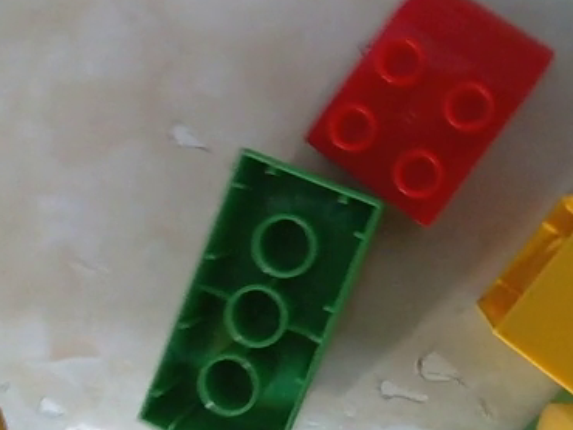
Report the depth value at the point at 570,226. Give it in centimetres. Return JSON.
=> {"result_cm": 11.5}
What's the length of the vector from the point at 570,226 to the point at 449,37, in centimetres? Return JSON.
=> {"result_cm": 4.4}
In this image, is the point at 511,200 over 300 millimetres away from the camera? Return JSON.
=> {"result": false}
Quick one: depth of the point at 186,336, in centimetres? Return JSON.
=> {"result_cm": 13.2}
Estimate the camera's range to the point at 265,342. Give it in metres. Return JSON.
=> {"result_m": 0.126}
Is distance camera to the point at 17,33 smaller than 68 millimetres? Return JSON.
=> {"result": false}
